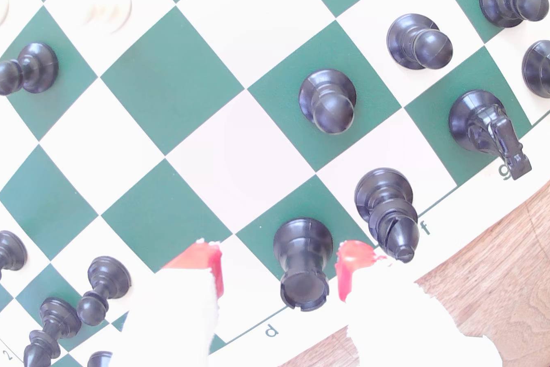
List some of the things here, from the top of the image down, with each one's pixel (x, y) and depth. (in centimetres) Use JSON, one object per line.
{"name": "black chess pawn", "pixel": [415, 41], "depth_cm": 13.3}
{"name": "black chess pawn", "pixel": [327, 97], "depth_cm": 13.6}
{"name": "black chess pawn", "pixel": [478, 121], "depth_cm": 14.4}
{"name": "black chess pawn", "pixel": [384, 196], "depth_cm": 15.7}
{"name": "black chess pawn", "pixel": [303, 247], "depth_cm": 16.1}
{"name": "black chess pawn", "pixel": [108, 278], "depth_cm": 17.4}
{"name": "black chess pawn", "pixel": [59, 320], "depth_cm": 18.1}

